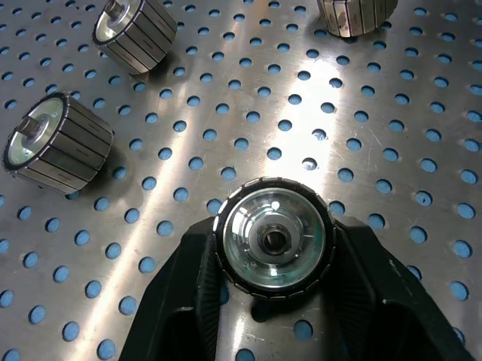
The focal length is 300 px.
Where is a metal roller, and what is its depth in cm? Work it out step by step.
Pixel: (57, 148)
Edge pixels: (21, 121), (94, 175)
Apparent span = √((94 - 21)² + (175 - 121)²) = 91 px
True span ≈ 3.3 cm
Distance = focal length × true span / apparent span = 300 × 3.3 / 91 = 10.9 cm
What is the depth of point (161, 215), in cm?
11.7
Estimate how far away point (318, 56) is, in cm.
14.2
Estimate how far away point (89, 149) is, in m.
0.115
